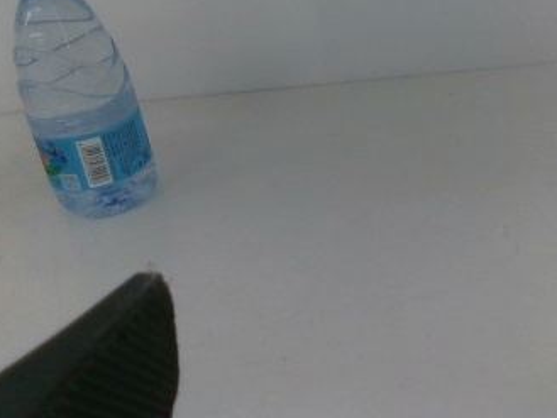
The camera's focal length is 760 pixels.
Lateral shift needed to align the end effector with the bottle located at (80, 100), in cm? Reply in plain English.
The left/right displacement of the bottle located at (80, 100) relative to the tool tip is 18.1 centimeters to the left.
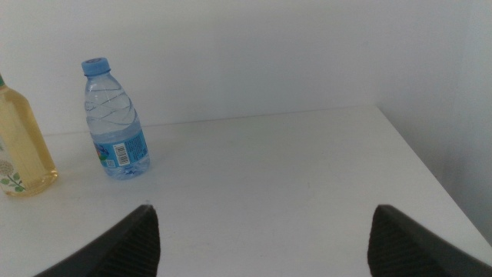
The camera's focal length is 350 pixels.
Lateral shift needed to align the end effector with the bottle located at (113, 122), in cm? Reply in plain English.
The left/right displacement of the bottle located at (113, 122) relative to the tool tip is 18.3 centimeters to the left.
